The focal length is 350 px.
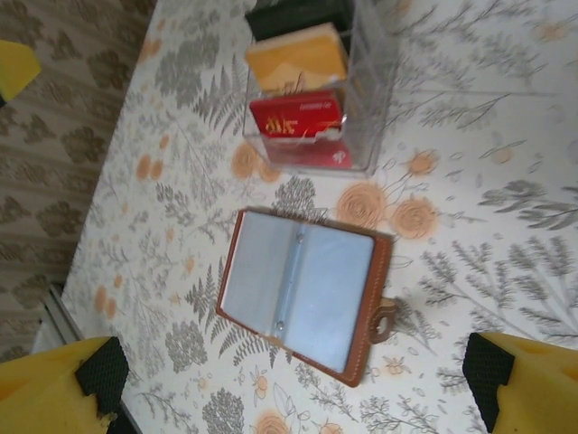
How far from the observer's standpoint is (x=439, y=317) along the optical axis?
0.215 meters

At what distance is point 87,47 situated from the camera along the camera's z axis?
23.23 inches

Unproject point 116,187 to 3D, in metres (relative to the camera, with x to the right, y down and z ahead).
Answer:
(-0.275, -0.045, 0.549)

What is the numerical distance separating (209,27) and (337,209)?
1.100ft

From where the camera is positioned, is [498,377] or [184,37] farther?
[184,37]

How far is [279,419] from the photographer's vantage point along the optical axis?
10.84 inches

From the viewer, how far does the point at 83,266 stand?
574 mm

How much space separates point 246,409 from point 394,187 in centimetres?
22.1

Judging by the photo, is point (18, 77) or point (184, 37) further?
point (184, 37)

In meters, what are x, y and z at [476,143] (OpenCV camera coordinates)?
(0.116, -0.046, 0.221)

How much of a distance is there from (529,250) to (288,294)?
165mm

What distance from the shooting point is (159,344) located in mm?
397

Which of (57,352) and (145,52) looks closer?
(57,352)

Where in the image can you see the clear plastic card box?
(307, 90)

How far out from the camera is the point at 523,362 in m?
0.072

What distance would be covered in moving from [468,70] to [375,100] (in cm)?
6.3

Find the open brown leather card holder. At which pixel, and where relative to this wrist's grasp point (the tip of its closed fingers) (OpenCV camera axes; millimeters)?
(302, 289), offset (7, 20, 178)

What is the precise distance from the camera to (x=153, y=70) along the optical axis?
1.777ft

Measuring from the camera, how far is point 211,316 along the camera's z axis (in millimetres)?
350
